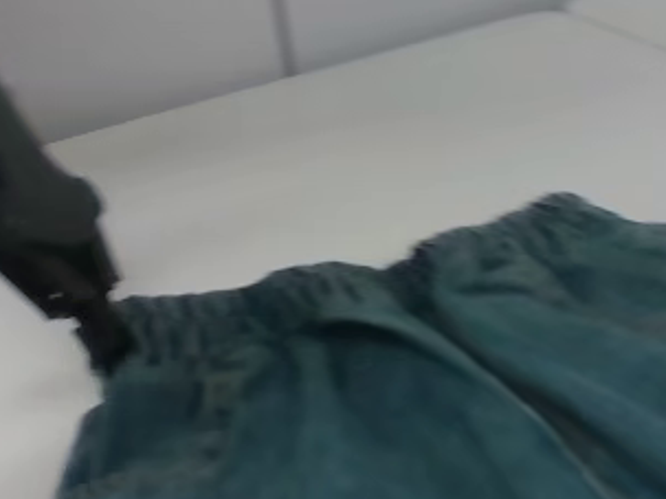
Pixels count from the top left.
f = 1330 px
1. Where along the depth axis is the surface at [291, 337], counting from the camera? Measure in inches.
roughly 22.8 in
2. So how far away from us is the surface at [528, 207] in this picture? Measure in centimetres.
roughly 65.2 cm
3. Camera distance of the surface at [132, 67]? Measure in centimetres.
roughly 90.6 cm
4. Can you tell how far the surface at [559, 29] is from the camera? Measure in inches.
roughly 36.0 in
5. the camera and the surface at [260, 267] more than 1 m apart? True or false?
false
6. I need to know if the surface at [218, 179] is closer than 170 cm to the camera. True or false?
true
